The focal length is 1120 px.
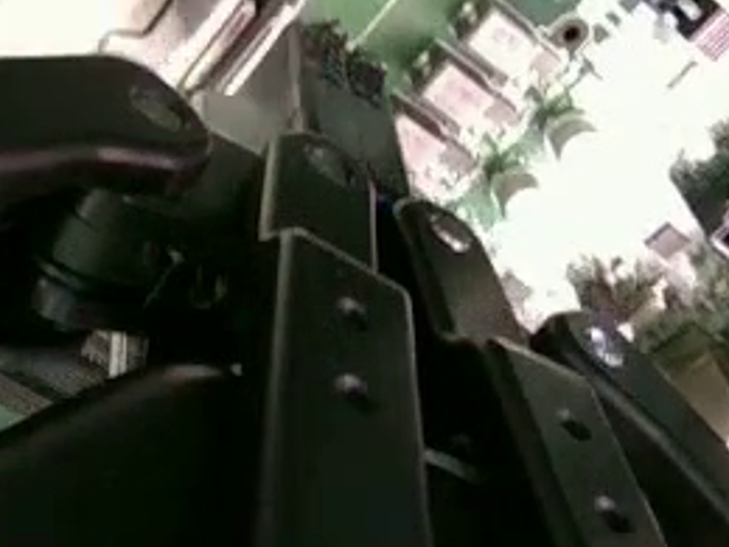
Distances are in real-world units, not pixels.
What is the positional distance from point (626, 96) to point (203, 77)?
0.07 meters

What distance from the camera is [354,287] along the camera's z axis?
10.6 centimetres

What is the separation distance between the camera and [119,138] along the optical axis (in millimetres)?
110

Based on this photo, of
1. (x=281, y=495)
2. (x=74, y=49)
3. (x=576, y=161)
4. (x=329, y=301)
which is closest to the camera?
(x=281, y=495)

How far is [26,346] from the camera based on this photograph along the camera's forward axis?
109 mm

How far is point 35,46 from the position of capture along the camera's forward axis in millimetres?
162

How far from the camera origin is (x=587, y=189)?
0.644 ft

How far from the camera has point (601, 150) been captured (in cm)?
18.3

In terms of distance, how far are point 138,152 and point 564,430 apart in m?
0.05

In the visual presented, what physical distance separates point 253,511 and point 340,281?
3.5 centimetres

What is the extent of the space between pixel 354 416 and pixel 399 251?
46mm

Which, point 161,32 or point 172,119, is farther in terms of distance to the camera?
point 161,32

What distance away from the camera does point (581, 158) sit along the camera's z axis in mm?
184

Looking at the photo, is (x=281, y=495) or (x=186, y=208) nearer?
(x=281, y=495)

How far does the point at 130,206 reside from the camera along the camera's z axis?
4.34 inches

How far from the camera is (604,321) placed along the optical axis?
14.3cm

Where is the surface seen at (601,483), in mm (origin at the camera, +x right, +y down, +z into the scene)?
(20, 18, 99)

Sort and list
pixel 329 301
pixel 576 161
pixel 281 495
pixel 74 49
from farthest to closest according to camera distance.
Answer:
pixel 576 161 → pixel 74 49 → pixel 329 301 → pixel 281 495

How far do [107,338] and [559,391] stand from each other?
0.157 feet

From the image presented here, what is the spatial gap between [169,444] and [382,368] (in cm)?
2.1

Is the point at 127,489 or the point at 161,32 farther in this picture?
the point at 161,32

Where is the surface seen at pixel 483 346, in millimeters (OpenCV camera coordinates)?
(12, 7, 114)

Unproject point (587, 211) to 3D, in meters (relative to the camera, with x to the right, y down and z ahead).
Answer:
(0.038, -0.011, 0.199)
